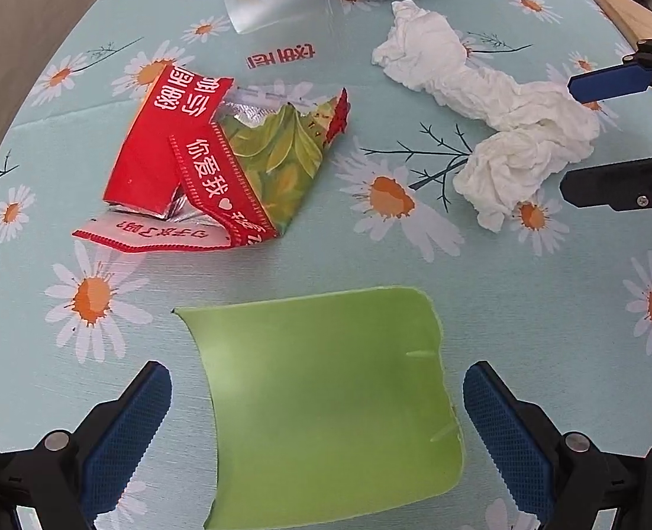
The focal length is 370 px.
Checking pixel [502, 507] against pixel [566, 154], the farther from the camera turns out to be pixel [566, 154].
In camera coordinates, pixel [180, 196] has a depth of 6.3in.
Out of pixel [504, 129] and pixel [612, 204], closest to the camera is pixel [612, 204].
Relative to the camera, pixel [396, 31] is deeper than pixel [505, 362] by 2.0in.
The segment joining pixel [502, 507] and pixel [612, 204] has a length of 5.3in.
